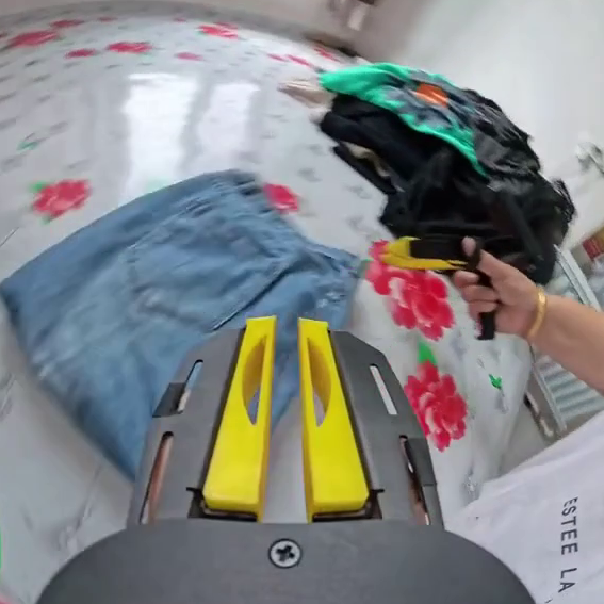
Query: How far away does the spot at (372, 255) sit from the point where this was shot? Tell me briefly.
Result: The spot at (372, 255) sits about 479 mm away.
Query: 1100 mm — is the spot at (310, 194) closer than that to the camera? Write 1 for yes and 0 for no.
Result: 1
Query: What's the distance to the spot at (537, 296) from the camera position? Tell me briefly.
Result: Close to 299 mm.
